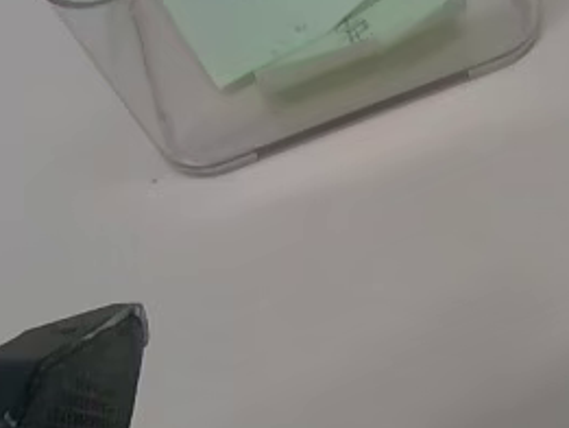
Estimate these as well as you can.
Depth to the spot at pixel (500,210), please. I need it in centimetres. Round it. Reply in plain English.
The spot at pixel (500,210) lies at roughly 18 cm from the camera.
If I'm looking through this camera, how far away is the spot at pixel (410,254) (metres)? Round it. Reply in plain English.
The spot at pixel (410,254) lies at roughly 0.18 m from the camera.
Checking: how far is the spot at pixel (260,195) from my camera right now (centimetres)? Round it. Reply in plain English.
The spot at pixel (260,195) has a depth from the camera of 20 cm.
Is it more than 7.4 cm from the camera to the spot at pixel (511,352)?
yes
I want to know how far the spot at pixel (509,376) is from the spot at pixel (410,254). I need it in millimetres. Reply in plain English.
Taking depth into account, the spot at pixel (509,376) and the spot at pixel (410,254) are 37 mm apart.
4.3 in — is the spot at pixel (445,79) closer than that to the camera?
no
